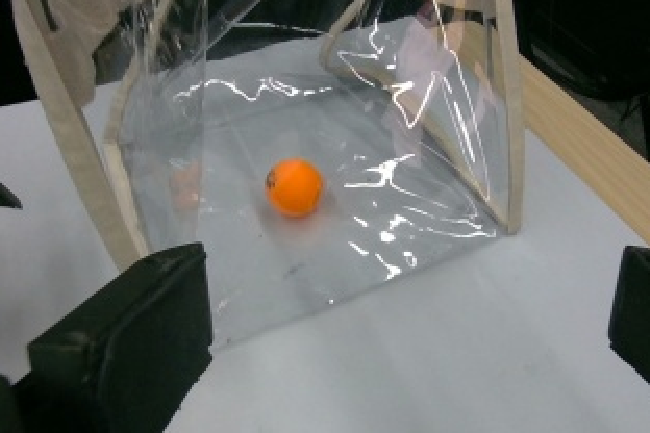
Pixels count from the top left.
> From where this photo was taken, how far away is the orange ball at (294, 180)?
roughly 307mm
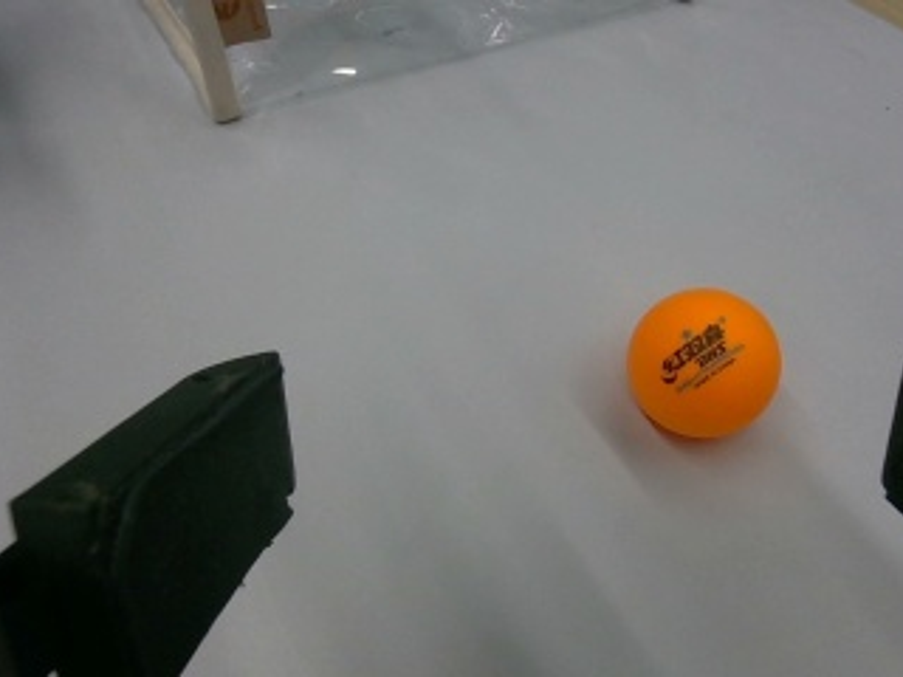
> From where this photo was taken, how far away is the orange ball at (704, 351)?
roughly 148mm
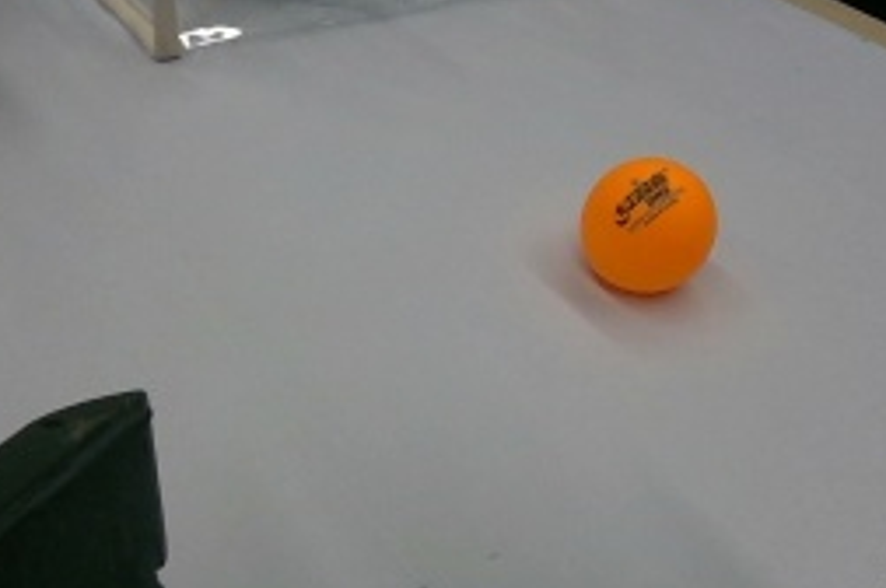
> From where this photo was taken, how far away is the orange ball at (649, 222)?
roughly 212mm
